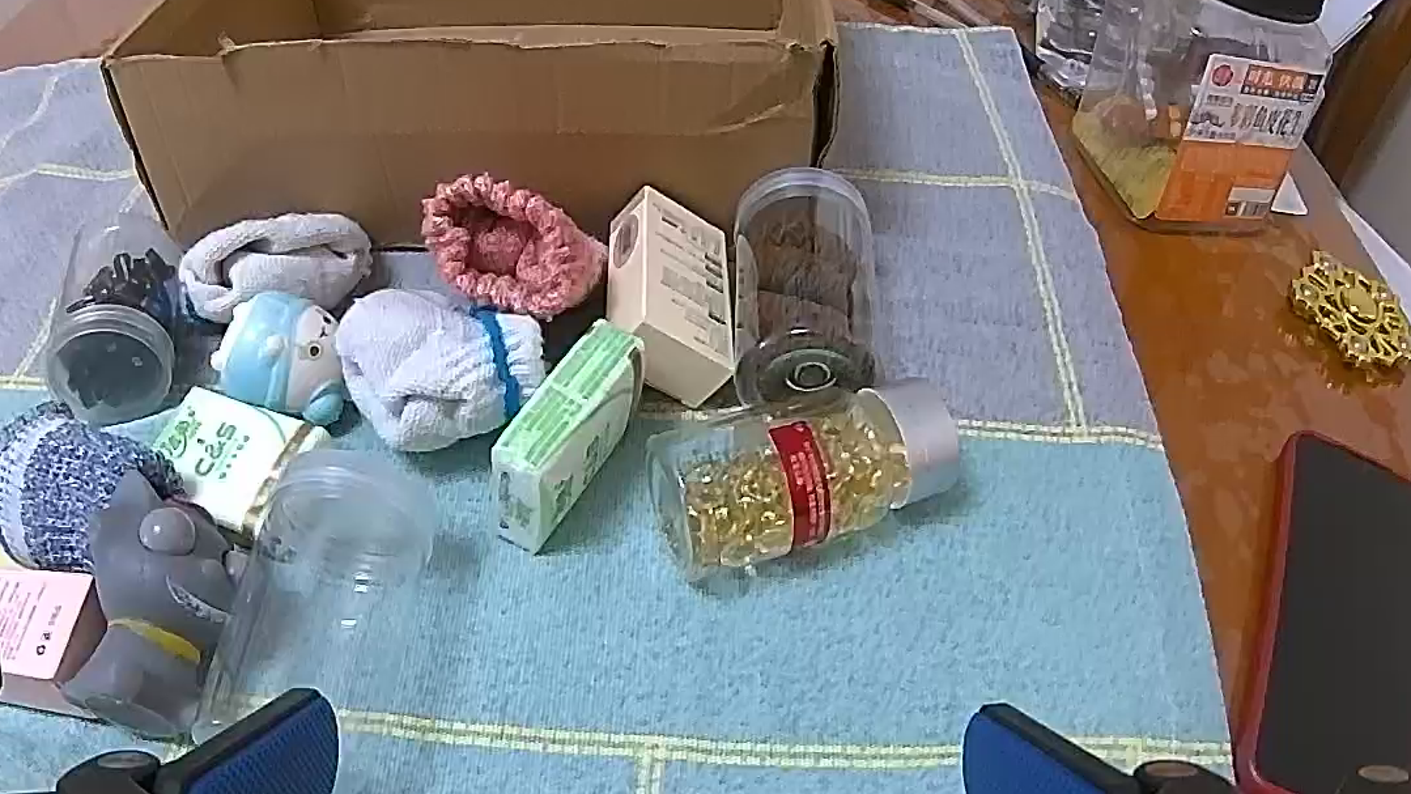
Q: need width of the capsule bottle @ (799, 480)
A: Looks like 4.2 cm.
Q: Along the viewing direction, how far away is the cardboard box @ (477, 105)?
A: Depth: 33.9 cm.
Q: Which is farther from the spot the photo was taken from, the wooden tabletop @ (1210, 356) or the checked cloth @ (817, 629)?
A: The more distant is the wooden tabletop.
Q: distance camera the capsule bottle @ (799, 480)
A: I'd say 28.1 cm.
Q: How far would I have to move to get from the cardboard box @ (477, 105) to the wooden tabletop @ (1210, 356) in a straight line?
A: 32.0 cm or so.
